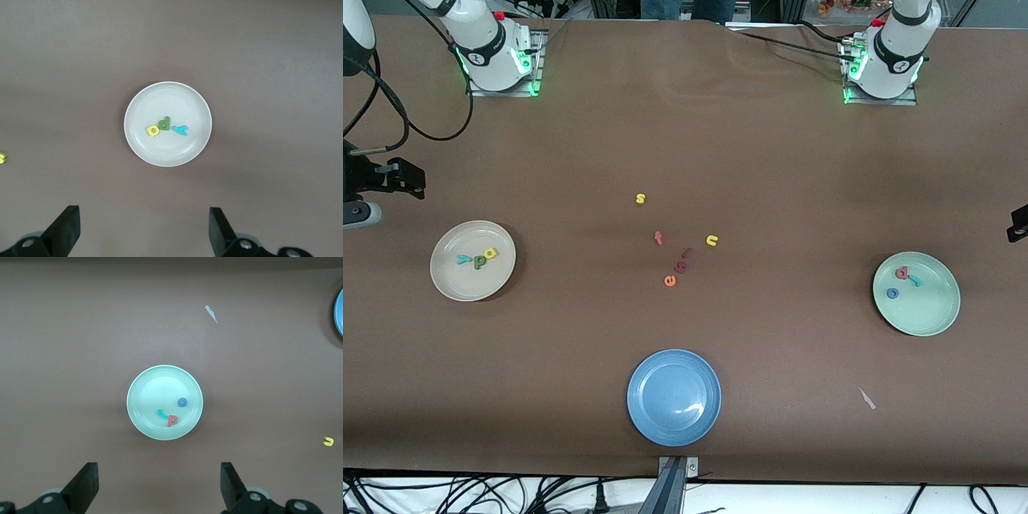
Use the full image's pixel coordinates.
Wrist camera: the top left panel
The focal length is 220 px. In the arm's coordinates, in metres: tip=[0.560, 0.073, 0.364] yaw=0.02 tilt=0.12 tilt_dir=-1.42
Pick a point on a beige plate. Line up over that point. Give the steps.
Beige plate: at (139, 105)
Spot straight below the gripper: (152, 120)
Offset right in the picture ≈ -0.028 m
Offset up in the picture ≈ 0.037 m
Picture right, in the arm's axes = (cos(yaw), sin(yaw)) = (cos(0.02), sin(0.02)) = (1.000, 0.020)
Picture up, in the arm's axes = (-sin(yaw), cos(yaw)) = (-0.020, 1.000)
Move = offset right · picture right + offset up · picture up = -0.028 · (1.000, 0.020) + 0.037 · (-0.020, 1.000) = (-0.029, 0.036) m
Goal = tip + move = (0.560, 0.073) + (-0.029, 0.036) = (0.531, 0.109) m
Distance to move = √((-0.029)² + 0.036²) = 0.046 m
Lined up before the move (within 0.02 m)? 0.046 ≥ 0.02, so no
